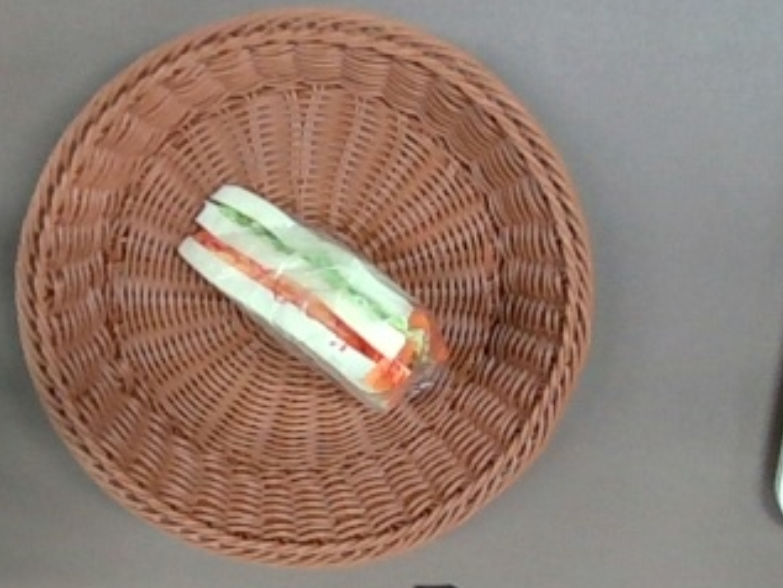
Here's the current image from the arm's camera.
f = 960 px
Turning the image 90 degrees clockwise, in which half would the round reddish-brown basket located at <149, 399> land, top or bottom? top
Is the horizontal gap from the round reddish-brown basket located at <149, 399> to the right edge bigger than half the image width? yes
